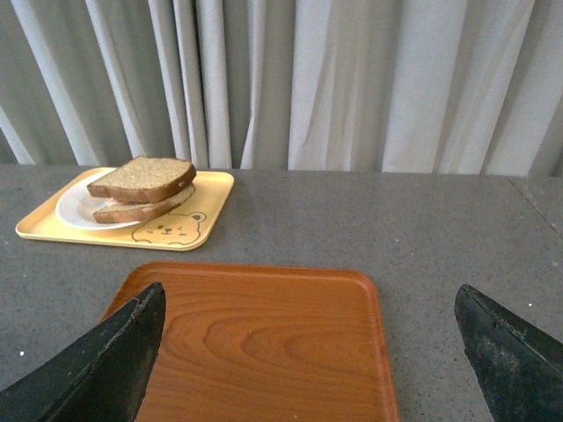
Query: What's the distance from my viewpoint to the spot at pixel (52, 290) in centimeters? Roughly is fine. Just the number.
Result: 44
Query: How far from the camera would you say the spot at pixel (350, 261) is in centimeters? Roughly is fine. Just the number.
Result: 48
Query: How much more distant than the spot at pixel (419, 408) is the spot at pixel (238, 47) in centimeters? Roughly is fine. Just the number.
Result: 28
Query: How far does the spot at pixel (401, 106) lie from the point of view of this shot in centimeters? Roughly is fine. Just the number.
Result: 60
